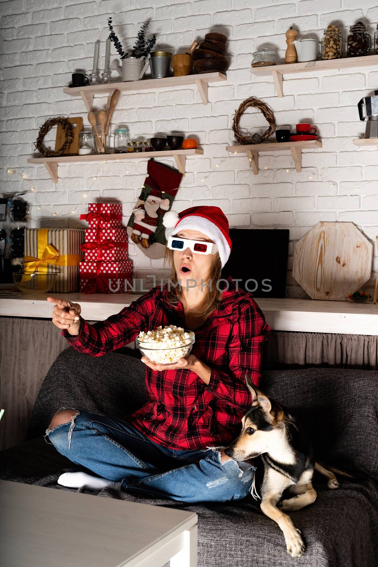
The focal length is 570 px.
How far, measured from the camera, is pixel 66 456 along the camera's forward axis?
184cm

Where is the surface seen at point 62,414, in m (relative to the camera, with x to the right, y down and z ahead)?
(-0.41, 0.42, 1.82)

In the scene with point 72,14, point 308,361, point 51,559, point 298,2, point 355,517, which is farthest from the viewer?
point 72,14

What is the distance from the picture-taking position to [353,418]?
6.34 feet

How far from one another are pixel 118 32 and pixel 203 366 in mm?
2361

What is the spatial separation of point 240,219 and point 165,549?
2256 millimetres

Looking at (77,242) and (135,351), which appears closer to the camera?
(135,351)

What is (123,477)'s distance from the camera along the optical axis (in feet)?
5.56

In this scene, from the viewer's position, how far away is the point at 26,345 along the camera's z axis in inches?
111

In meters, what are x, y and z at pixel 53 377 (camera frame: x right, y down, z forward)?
(-0.57, 0.40, 2.39)

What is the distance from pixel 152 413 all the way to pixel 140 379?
435 mm

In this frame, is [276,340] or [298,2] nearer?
[276,340]

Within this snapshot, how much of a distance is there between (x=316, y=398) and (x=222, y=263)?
0.59 metres

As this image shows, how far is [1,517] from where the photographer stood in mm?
957

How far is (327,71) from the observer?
2.78 metres

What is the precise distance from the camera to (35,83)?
3.47m

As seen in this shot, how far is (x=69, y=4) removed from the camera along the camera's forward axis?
3.35 meters

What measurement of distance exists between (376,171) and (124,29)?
163cm

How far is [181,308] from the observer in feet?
6.35

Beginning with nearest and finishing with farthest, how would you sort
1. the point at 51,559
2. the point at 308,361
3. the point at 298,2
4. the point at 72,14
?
the point at 51,559 → the point at 308,361 → the point at 298,2 → the point at 72,14

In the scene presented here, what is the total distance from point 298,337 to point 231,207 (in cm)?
96

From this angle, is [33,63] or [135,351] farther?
[33,63]

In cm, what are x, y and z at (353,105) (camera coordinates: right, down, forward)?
(80, -87, 275)
